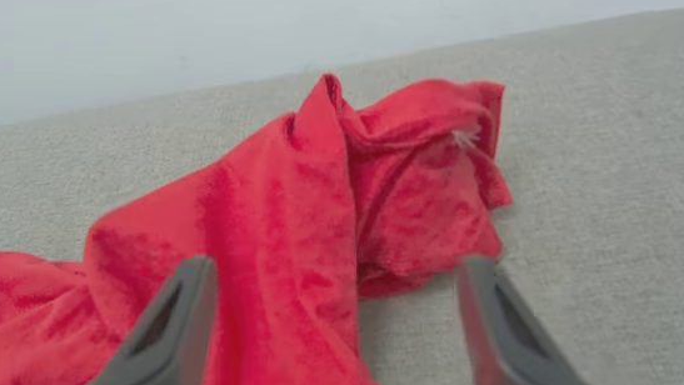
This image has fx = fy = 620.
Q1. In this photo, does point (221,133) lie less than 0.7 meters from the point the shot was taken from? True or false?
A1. true

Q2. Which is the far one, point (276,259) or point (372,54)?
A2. Point (372,54) is the more distant one.

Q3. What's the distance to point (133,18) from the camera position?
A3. 0.619 meters from the camera.

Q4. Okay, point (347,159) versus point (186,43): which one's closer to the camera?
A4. Point (347,159), it seems.

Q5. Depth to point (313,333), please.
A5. Its depth is about 0.199 meters.

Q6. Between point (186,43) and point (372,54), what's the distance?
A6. About 0.192 meters.

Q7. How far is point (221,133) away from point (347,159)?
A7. Around 0.184 meters.

